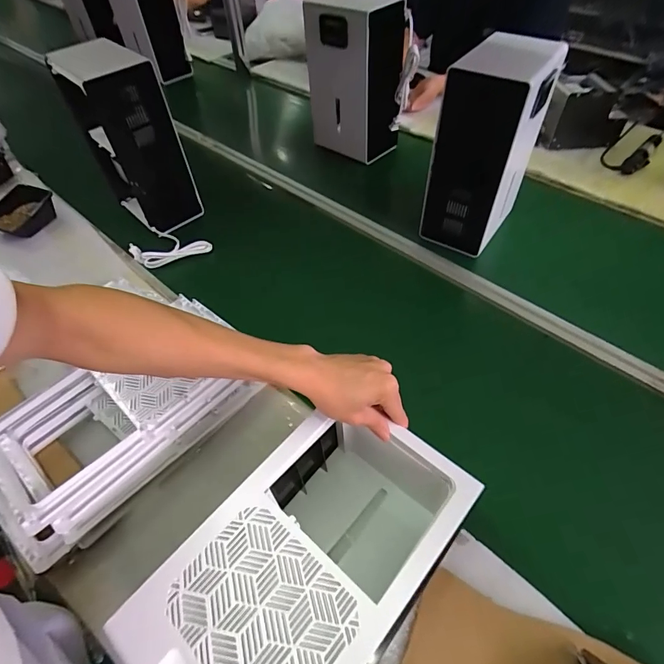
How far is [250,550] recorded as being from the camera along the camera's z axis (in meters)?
0.426

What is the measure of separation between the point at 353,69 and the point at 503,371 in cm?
85.3

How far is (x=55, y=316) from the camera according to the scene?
0.351 meters

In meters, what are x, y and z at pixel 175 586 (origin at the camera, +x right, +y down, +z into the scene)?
(-0.152, 0.247, 0.407)

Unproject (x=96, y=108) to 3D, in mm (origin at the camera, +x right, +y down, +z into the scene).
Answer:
(-488, -465, 873)

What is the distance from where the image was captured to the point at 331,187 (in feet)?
4.208

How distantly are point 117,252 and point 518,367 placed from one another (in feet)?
3.146

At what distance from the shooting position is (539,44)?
2.455ft

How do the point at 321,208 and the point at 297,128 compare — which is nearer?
the point at 321,208

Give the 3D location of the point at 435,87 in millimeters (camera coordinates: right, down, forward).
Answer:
(321, -758, 1303)

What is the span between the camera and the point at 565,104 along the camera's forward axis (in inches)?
43.13

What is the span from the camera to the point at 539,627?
0.487 metres

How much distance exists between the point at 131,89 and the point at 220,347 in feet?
2.307

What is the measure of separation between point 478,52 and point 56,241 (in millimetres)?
1036

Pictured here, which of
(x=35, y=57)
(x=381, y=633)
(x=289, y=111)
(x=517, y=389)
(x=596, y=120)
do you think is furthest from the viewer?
(x=35, y=57)

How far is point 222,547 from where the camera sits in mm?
428

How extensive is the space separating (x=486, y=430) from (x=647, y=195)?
68.7 centimetres

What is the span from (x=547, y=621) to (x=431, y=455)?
239 mm

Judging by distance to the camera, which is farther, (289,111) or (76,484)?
(289,111)

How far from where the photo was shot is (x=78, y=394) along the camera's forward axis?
2.118 ft

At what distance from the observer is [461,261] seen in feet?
3.053

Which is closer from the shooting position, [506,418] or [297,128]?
[506,418]

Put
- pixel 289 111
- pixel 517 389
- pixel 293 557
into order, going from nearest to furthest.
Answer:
1. pixel 293 557
2. pixel 517 389
3. pixel 289 111
